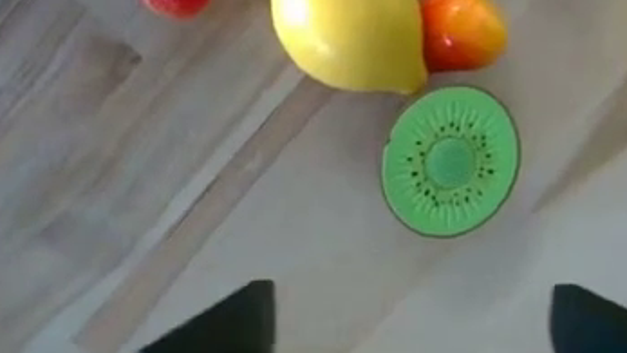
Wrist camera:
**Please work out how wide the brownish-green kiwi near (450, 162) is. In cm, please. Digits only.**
4.7

